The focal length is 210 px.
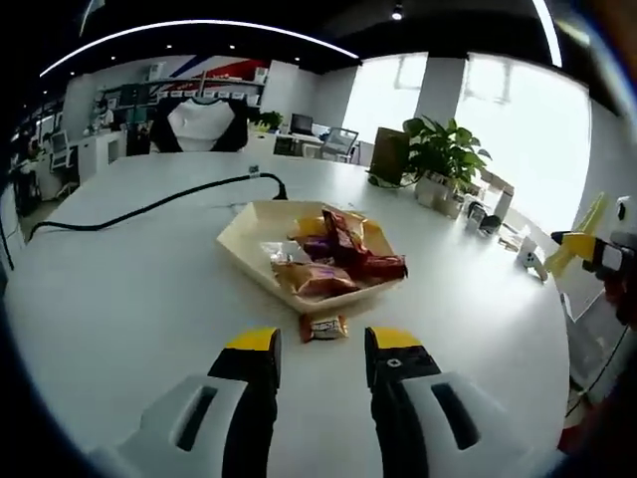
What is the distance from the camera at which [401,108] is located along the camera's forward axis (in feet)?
8.162

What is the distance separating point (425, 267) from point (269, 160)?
654 mm

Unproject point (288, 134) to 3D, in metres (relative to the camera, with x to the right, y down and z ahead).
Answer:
(-0.500, -1.395, 2.605)

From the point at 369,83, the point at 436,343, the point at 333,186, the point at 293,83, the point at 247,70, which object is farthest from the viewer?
the point at 293,83

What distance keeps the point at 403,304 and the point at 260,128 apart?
9.337 ft

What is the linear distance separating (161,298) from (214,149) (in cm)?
82.5

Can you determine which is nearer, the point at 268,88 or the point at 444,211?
the point at 444,211

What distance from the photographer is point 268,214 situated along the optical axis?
0.293m

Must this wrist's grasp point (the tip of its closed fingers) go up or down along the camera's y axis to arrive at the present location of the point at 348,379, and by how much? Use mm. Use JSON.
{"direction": "down", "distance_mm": 55}

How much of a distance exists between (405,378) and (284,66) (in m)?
5.220

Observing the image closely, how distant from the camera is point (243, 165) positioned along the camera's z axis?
588mm

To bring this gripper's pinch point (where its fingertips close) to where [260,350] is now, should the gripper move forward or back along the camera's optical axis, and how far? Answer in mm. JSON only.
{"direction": "back", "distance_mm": 44}

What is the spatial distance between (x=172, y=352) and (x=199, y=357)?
0.022m

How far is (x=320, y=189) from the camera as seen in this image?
52.5cm

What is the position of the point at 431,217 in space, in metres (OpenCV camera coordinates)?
(0.323, -0.058, 0.575)

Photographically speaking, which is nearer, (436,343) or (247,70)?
(436,343)

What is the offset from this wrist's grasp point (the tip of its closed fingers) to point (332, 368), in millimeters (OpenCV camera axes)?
(9, 48, 9)

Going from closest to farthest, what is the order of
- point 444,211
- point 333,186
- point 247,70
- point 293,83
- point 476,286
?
point 476,286, point 333,186, point 444,211, point 247,70, point 293,83

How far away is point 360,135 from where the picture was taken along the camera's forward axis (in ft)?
10.681

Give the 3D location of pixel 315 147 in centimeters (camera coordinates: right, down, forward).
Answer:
(-12.7, -117.8, 260.6)

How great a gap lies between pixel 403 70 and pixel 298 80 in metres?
2.591

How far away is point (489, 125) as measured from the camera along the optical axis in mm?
1503

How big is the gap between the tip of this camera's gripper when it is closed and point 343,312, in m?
0.071

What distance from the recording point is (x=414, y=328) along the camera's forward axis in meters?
0.186

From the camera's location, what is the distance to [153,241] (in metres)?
0.197

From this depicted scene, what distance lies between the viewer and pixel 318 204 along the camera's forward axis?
32.9 cm

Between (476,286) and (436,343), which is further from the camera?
(476,286)
